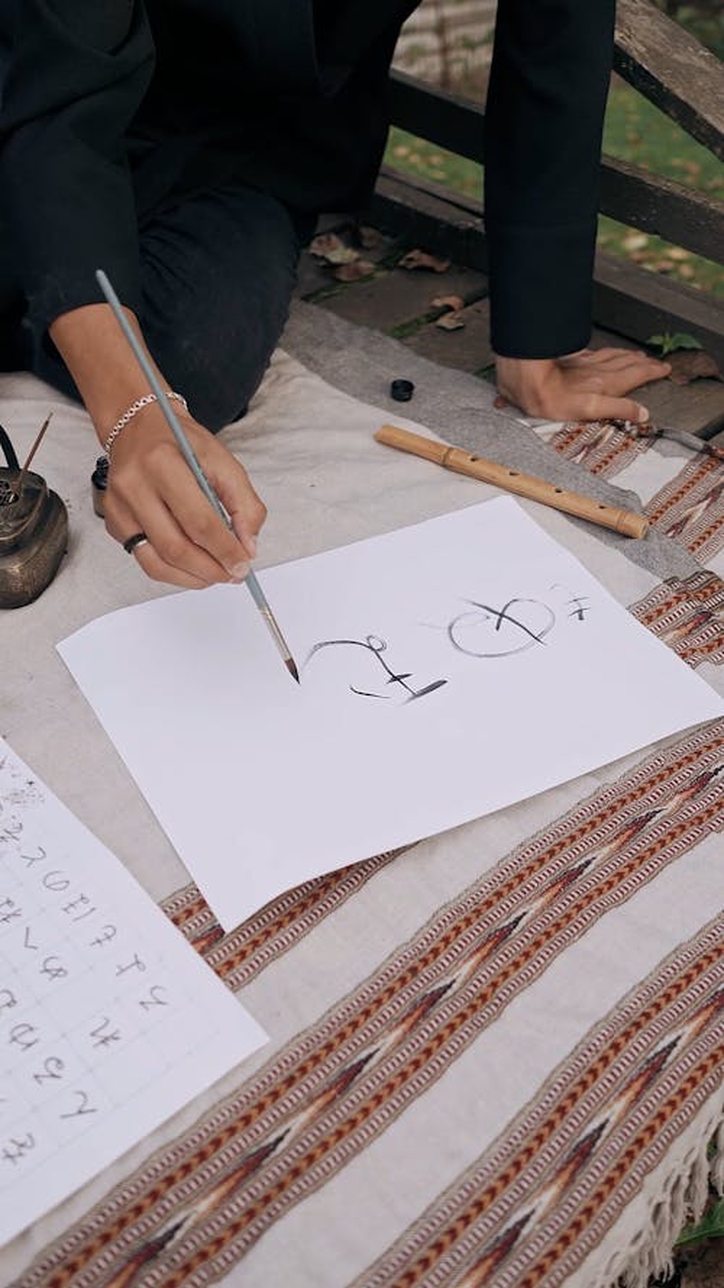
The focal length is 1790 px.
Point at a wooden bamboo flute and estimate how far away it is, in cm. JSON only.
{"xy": [514, 480], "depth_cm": 130.3}
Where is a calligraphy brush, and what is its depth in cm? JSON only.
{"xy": [194, 465], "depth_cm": 106.2}
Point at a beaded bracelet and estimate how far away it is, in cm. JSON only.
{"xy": [135, 412], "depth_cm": 112.8}
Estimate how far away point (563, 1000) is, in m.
1.022
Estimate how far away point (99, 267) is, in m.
1.223
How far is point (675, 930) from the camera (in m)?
1.052
